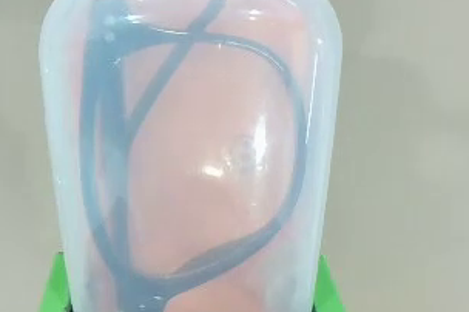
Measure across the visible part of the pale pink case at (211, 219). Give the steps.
True size ≈ 5.4 cm
Opposite edges: (60, 219), (321, 219)
Apparent size = 321 − 60 = 261 px
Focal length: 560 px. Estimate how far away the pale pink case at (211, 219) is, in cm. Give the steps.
Distance = focal length × true size / apparent size = 560 × 5.4 / 261 = 11.6 cm
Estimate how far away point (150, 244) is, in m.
0.11
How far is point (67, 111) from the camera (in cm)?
10.5
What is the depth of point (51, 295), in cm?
12.1
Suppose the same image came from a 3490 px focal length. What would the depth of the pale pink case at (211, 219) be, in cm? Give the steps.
Distance = focal length × true size / apparent size = 3490 × 5.4 / 261 = 72.2 cm
